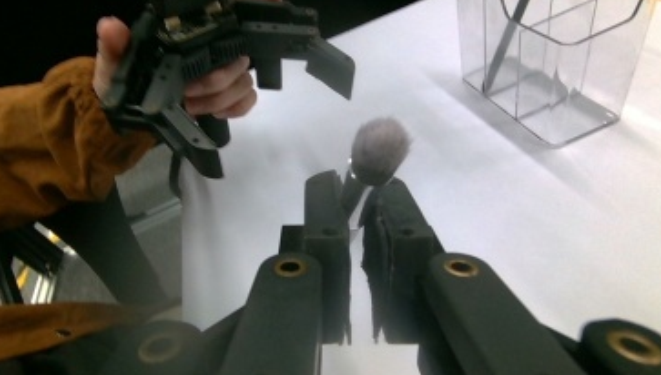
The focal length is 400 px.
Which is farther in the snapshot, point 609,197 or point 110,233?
point 110,233

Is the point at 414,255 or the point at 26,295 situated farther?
the point at 26,295

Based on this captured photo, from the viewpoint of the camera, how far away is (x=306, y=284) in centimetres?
6.7

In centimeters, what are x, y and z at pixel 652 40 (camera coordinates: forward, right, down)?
(34.6, 27.7, -12.6)

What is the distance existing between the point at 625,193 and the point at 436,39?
0.878 feet

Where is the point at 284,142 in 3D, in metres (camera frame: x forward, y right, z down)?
(0.396, -0.046, -0.045)

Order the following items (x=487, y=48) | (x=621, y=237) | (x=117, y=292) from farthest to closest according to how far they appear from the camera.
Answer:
(x=117, y=292), (x=487, y=48), (x=621, y=237)

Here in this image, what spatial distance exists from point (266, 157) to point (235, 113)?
10.7 cm

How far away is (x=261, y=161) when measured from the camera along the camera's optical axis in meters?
0.387

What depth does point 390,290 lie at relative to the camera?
0.081m

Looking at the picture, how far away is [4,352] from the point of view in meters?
0.335

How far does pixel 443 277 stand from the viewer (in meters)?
0.070

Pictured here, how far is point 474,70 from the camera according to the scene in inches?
13.91

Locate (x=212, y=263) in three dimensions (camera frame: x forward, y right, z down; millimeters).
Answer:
(313, -95, 60)

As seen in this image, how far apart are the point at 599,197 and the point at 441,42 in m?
0.253

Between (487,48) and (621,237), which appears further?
(487,48)

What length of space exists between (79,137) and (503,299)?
33.4 centimetres

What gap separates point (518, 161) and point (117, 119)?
270 mm

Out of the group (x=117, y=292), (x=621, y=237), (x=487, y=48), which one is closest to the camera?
(x=621, y=237)

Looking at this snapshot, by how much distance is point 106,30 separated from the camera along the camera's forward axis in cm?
21.9

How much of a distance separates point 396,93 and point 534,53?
0.492 feet

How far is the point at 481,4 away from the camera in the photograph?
29.9 centimetres

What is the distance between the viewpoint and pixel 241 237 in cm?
32.3
